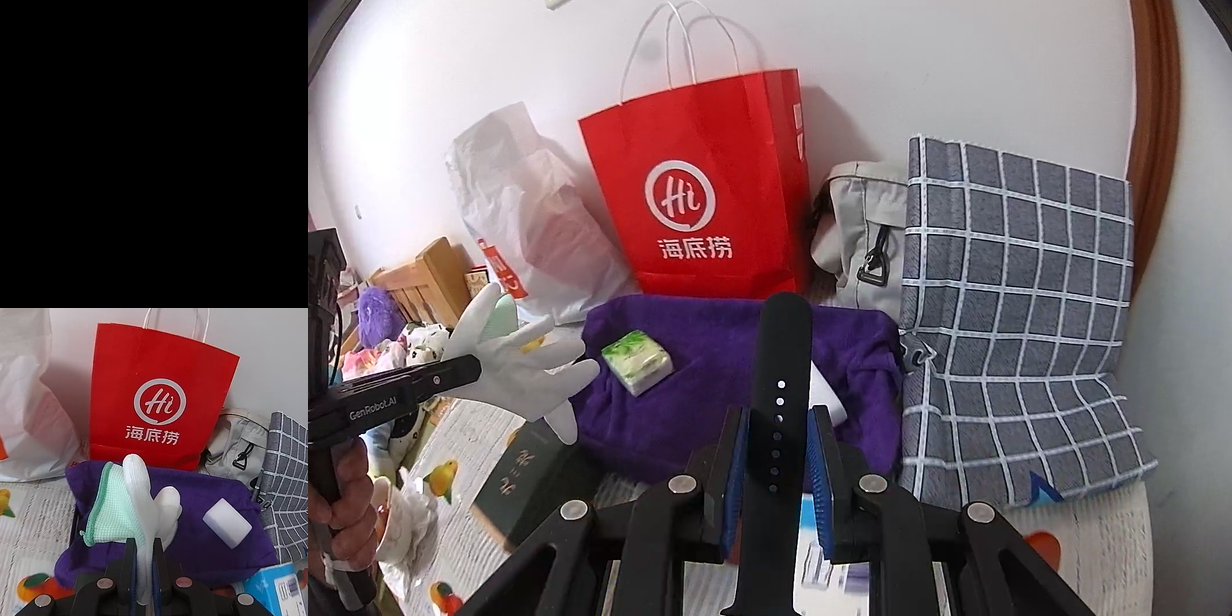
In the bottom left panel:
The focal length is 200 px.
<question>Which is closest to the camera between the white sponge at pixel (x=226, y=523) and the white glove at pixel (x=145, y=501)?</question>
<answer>the white glove</answer>
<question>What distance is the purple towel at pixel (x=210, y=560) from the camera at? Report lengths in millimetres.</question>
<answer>~287 mm</answer>
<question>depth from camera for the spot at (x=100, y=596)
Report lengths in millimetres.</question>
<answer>~60 mm</answer>
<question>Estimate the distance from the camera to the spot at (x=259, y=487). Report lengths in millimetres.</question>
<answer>~391 mm</answer>
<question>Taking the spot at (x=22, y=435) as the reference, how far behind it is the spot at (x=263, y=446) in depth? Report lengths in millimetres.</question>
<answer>~159 mm</answer>
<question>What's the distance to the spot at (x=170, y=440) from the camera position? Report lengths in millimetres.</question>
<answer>~372 mm</answer>
